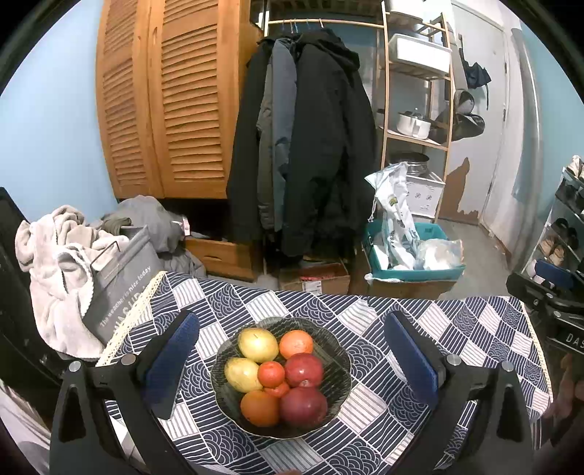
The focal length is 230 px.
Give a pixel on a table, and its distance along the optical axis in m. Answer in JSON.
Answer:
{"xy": [475, 329], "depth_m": 0.405}

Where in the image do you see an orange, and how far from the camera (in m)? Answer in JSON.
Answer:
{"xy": [296, 344], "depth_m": 0.380}

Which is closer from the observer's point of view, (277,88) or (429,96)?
(277,88)

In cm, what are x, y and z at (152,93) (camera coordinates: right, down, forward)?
(-52.5, -58.0, 57.8)

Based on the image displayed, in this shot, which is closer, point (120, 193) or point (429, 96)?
point (429, 96)

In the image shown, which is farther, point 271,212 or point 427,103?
point 427,103

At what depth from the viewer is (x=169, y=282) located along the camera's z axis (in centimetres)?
53.5

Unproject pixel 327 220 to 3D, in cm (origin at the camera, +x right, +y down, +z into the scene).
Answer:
(13.1, -9.0, 76.9)

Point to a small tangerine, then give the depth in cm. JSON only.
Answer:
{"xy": [271, 373], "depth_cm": 31.0}

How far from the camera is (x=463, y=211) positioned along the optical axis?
154.4cm

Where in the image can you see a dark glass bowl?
(338, 362)

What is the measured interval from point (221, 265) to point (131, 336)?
0.64 meters

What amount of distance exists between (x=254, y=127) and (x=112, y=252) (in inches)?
20.76

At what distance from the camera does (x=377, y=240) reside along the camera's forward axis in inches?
29.67

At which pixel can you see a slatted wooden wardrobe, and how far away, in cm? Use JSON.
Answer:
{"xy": [164, 99], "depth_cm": 59.8}

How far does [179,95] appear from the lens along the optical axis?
59.0 cm

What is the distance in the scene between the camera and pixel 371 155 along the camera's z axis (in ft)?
2.14

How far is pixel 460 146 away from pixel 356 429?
1896 millimetres

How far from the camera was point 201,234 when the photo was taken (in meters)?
1.01

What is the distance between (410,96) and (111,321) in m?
1.46

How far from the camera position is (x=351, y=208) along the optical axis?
0.71m

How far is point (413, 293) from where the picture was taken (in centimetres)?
66.8
